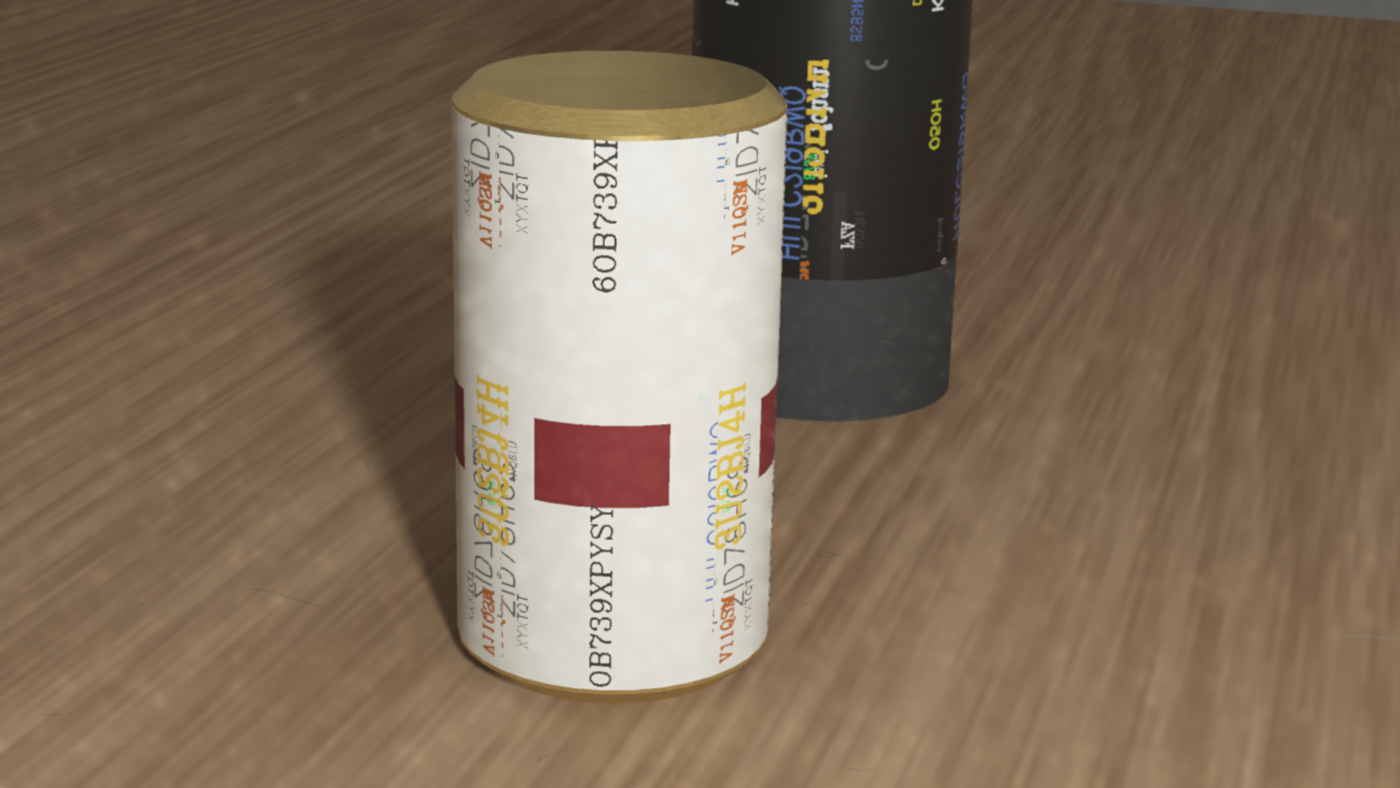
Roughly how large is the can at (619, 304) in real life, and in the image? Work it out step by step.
Physical size ~ 13.2 cm
Edge pixels: (619, 51), (619, 702)
Size in pixels = 702 - 51 = 651 px
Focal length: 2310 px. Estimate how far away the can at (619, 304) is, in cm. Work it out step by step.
Depth = focal length * physical size / size in pixels = 2310 * 13.2 / 651 = 46.8 cm
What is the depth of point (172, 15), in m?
1.19
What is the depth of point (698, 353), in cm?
44.4
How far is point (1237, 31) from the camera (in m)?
1.22
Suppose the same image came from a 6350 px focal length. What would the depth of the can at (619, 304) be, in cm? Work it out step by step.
Depth = focal length * physical size / size in pixels = 6350 * 13.2 / 651 = 128.8 cm
